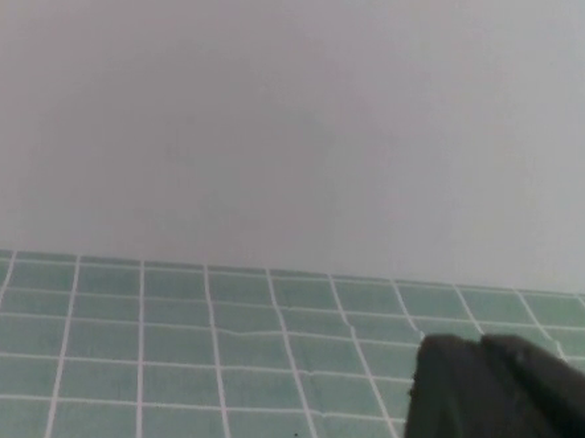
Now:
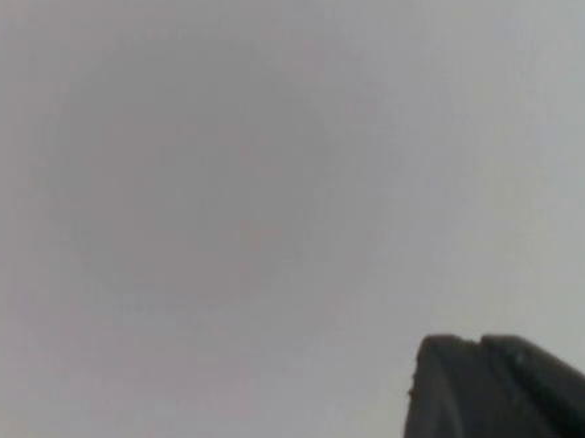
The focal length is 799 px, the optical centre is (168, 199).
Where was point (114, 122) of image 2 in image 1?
out of view
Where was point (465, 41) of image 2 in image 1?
out of view
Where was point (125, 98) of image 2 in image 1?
out of view
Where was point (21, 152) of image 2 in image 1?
out of view
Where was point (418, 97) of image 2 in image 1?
out of view
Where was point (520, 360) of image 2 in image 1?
on the gripper
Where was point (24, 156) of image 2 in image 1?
out of view
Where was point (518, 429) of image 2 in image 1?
on the gripper
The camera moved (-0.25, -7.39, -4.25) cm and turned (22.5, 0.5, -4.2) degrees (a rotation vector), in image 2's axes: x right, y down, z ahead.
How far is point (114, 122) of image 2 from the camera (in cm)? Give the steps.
Same point in image 1: out of view, so can't triangulate
Depth: about 37.4 cm
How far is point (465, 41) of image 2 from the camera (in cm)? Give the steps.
Same point in image 1: out of view, so can't triangulate
Depth: about 36.8 cm
